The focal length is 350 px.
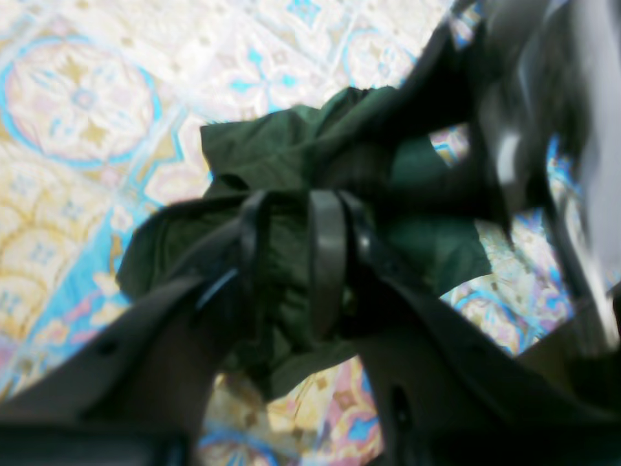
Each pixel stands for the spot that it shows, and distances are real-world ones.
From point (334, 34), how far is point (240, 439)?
0.32 metres

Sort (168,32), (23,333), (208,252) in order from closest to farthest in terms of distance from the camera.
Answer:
(208,252)
(23,333)
(168,32)

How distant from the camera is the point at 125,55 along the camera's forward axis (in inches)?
8.90

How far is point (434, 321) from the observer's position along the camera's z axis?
68mm

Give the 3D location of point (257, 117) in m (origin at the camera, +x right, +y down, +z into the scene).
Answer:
(-0.039, -0.084, 0.256)

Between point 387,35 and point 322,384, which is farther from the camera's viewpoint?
point 387,35

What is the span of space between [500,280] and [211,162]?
0.930 ft

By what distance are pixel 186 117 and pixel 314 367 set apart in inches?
7.41

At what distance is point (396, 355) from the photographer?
0.254 feet

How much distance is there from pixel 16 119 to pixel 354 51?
255mm

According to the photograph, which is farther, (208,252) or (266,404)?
(266,404)

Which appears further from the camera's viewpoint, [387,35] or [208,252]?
[387,35]

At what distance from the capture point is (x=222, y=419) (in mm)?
212

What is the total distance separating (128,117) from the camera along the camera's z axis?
21.9cm

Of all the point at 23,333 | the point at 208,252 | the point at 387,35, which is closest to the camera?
the point at 208,252

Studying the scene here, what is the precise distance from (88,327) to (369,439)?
0.20 metres

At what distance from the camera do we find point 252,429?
0.713 ft

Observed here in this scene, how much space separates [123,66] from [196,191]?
0.09 m

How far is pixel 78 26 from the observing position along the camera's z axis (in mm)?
217

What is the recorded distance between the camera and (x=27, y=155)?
0.19m

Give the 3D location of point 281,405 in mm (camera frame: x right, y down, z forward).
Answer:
(-19, 113, 228)

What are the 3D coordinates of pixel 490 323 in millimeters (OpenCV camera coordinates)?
(163, 83, 321)

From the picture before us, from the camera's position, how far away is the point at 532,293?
1.159ft
